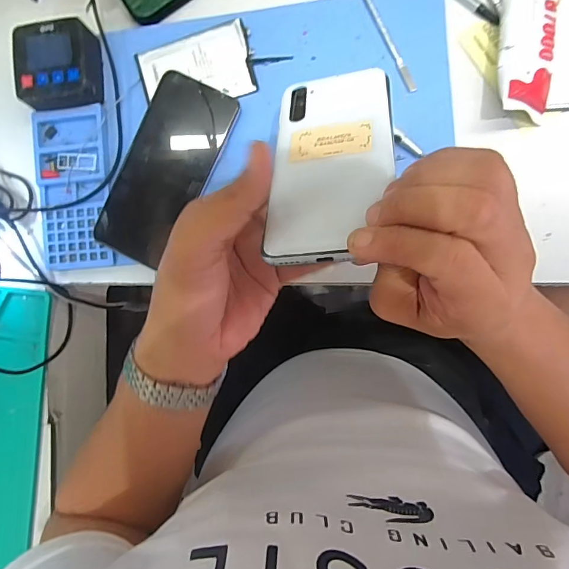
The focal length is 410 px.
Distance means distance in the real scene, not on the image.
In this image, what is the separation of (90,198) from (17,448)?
25.7cm

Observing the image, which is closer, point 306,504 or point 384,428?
point 306,504

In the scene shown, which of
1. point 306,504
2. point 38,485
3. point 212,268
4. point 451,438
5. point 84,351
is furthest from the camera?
point 84,351

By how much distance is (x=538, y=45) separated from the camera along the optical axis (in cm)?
32.9

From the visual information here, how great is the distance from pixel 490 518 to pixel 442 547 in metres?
0.05

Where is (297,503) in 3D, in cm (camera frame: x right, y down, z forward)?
(0.7, 13.7, 25.6)

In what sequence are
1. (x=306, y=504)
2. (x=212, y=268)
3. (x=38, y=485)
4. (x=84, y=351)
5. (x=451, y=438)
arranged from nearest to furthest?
(x=212, y=268) → (x=306, y=504) → (x=451, y=438) → (x=38, y=485) → (x=84, y=351)

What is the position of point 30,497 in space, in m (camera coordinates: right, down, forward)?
(-0.252, 0.211, 0.389)

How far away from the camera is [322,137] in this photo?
26.1cm

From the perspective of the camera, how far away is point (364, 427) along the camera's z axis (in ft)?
1.14

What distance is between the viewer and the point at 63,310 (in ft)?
1.34

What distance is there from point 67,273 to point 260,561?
0.31 metres

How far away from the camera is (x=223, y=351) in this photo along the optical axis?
257 millimetres

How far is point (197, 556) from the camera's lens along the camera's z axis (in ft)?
0.72

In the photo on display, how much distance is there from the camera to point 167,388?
10.17 inches

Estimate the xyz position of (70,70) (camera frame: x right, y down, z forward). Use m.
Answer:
(-0.190, -0.189, 0.351)

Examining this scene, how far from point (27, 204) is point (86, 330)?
0.485ft

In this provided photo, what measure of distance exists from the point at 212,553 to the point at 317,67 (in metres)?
0.38

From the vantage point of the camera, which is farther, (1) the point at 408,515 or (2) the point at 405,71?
(2) the point at 405,71

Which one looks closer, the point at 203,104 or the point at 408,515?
the point at 408,515

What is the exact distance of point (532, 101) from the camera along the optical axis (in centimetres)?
35.5

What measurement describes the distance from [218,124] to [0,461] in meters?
0.39

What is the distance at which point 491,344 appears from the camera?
0.28 meters
